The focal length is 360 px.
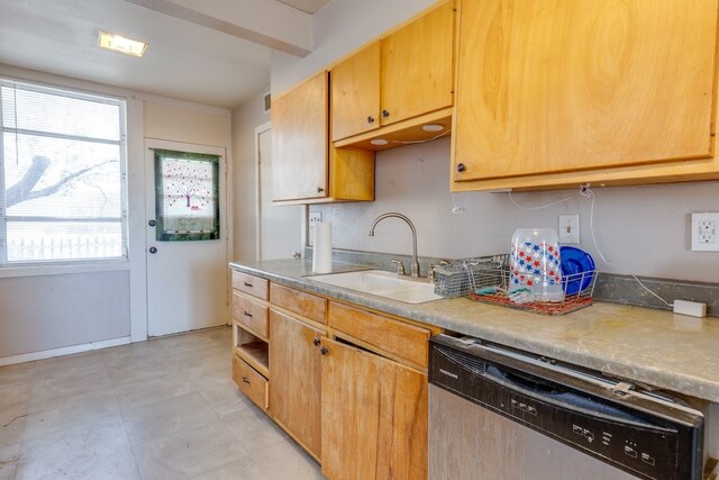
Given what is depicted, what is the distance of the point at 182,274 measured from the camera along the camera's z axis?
400 centimetres

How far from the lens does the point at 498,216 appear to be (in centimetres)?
163

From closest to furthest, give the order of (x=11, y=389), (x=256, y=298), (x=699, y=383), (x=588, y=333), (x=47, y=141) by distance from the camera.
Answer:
1. (x=699, y=383)
2. (x=588, y=333)
3. (x=256, y=298)
4. (x=11, y=389)
5. (x=47, y=141)

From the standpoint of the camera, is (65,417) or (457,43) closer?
(457,43)

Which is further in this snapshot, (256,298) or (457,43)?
(256,298)

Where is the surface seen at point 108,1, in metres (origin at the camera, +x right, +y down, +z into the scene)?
(-1.50, -1.43, 2.17)

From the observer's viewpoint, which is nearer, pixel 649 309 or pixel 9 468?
pixel 649 309

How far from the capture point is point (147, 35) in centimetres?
256

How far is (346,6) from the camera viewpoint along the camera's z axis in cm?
218

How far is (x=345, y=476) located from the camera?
1486 mm

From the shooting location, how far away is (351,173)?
2.17 m

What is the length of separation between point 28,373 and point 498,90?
155 inches

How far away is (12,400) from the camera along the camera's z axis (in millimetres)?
2492

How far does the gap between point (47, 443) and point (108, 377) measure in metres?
0.93

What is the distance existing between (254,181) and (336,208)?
159 centimetres

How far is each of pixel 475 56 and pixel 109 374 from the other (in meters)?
3.43

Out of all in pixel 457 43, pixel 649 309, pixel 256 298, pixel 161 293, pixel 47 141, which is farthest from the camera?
pixel 161 293

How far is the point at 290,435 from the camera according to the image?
1956 mm

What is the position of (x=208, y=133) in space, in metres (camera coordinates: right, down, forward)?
(-1.71, -1.21, 4.10)

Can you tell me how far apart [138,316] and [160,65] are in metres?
2.43

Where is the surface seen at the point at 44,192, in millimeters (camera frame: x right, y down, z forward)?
(-2823, -423, 3248)

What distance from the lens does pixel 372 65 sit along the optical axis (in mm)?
1770

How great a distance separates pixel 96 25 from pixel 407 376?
116 inches
